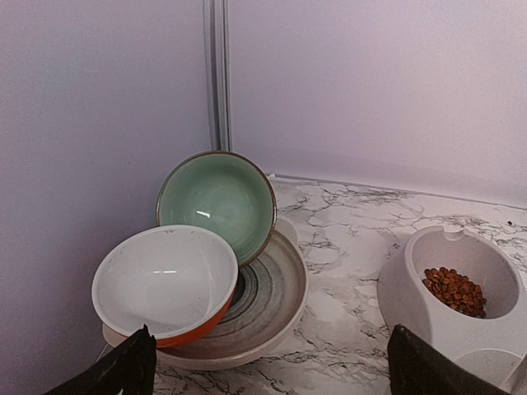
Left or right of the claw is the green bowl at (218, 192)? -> Left
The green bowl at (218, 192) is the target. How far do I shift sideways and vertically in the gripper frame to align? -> Left 2.1 inches; down 0.9 inches
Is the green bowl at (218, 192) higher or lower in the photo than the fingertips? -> Higher
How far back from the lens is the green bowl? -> 11.4 inches
